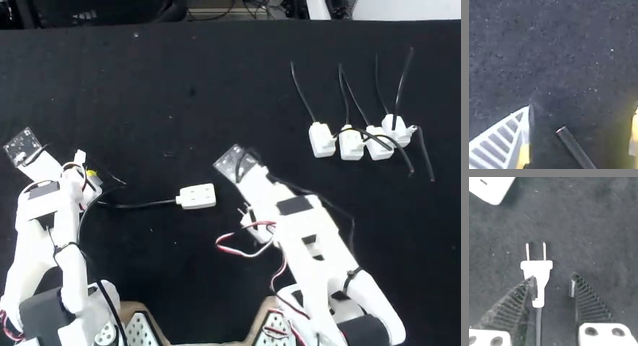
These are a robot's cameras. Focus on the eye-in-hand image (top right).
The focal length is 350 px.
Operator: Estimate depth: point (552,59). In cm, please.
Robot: About 13.0 cm.
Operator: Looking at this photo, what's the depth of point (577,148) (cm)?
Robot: About 13.7 cm.
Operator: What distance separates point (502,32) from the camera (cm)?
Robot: About 12.6 cm.
